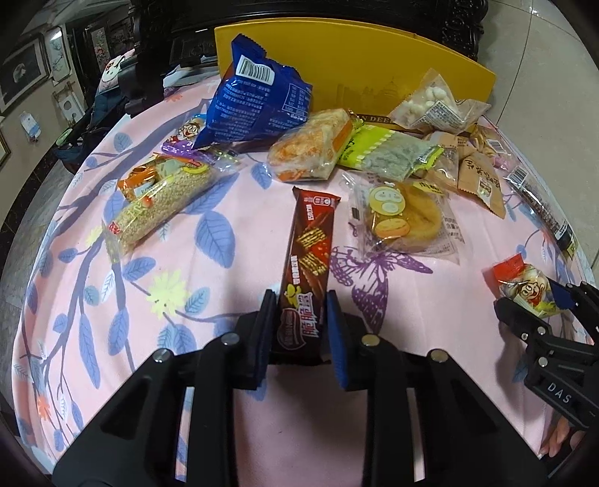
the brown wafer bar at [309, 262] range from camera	13.0 centimeters
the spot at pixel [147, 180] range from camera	15.7 centimeters
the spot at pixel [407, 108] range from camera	19.1 centimeters
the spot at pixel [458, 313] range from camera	12.2 centimeters
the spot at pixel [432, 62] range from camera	15.7 centimeters
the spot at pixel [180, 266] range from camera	14.0 centimeters
